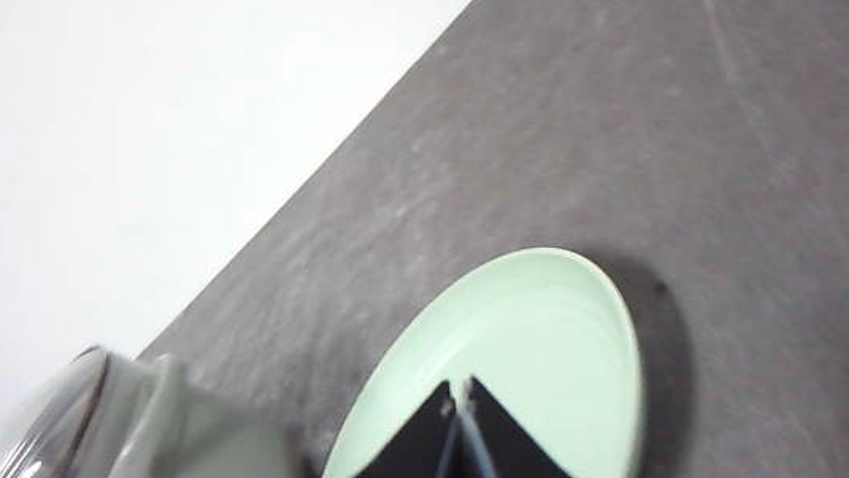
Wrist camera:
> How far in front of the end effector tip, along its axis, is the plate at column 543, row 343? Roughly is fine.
Approx. 7in.
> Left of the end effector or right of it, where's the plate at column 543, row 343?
Right.
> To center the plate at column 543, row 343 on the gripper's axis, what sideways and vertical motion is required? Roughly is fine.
2in right and 3in down.
